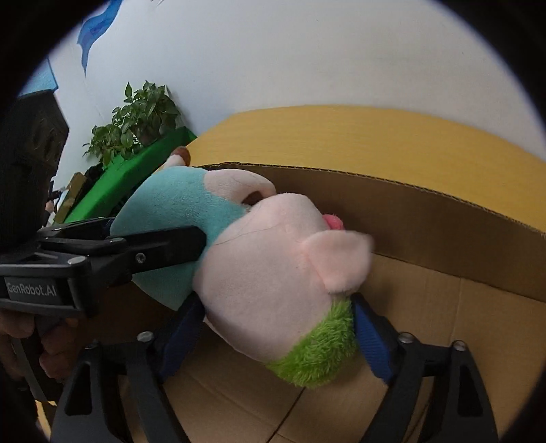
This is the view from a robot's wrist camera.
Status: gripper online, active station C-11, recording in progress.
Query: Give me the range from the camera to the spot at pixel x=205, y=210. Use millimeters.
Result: Along the camera's viewing axis, the spot at pixel x=205, y=210 is 115 millimeters out.
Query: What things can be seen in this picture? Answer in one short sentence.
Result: There is a plush toy, a black gripper, a cardboard box, a leafy green plant, a yellow surface, a white wall and part of someone's hand.
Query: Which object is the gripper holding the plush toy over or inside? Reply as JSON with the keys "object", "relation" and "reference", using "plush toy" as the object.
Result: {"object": "plush toy", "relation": "in", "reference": "cardboard box"}
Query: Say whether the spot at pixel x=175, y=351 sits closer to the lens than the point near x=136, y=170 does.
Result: Yes
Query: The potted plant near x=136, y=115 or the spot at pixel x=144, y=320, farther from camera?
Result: Between the potted plant near x=136, y=115 and the spot at pixel x=144, y=320, the one lying at greater depth is the potted plant near x=136, y=115.
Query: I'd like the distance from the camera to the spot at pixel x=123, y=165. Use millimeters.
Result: The spot at pixel x=123, y=165 has a depth from the camera of 843 millimeters.
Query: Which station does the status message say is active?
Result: Station C-11
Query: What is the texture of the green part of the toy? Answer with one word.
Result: Fluffy
